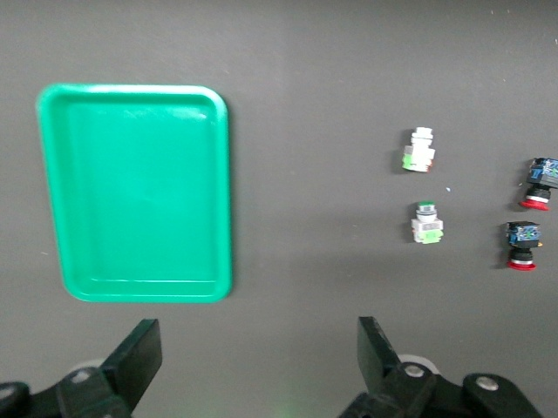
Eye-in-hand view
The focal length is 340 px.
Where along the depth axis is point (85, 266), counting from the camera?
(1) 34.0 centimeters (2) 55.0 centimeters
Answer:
2
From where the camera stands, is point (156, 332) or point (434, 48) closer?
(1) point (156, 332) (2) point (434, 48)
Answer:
1
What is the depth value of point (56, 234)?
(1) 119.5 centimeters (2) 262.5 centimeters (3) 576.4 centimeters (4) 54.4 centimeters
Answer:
4
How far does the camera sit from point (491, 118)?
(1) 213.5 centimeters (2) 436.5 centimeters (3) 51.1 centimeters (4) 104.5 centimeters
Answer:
3
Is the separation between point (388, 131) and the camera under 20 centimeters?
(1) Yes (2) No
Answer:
2
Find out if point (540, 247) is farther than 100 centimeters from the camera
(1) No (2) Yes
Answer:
1
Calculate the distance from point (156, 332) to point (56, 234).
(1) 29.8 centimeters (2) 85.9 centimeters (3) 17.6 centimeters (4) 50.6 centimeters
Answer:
4
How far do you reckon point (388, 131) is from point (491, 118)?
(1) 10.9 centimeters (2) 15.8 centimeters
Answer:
2
